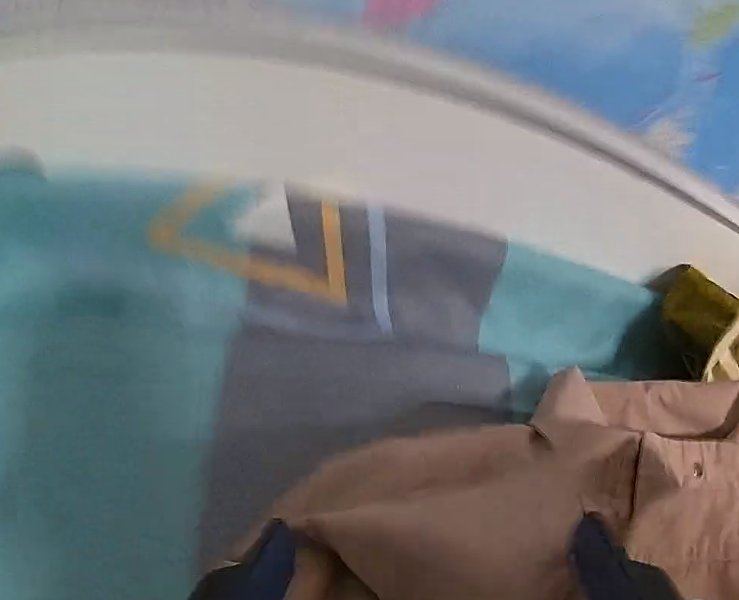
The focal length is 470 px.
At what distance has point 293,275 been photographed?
0.30m

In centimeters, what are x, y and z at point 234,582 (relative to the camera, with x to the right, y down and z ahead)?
(-2.8, 5.2, 7.5)

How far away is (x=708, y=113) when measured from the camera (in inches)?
9.36

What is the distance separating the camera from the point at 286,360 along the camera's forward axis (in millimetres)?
251

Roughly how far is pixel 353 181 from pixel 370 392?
0.423 ft

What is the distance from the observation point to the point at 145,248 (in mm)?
279

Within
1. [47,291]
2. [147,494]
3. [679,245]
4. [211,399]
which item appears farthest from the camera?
[679,245]

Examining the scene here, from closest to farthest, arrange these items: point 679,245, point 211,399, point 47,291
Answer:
point 211,399, point 47,291, point 679,245

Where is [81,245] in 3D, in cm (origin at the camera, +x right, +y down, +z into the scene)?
(-19.0, -4.5, 26.9)

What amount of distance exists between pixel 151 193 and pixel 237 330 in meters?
0.10

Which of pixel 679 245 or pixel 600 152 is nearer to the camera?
pixel 600 152

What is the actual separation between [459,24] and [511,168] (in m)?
0.10

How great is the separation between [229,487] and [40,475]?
0.10m

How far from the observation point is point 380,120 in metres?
0.26

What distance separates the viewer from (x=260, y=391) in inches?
9.16

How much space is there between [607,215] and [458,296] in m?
0.12

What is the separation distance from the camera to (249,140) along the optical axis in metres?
0.26

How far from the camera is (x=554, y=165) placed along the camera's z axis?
27.7cm

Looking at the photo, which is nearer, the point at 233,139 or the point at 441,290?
the point at 233,139

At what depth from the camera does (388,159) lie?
0.907 feet

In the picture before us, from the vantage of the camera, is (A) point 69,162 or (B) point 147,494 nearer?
(B) point 147,494

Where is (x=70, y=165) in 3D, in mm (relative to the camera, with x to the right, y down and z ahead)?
(-195, -98, 255)

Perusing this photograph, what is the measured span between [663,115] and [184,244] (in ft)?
1.03
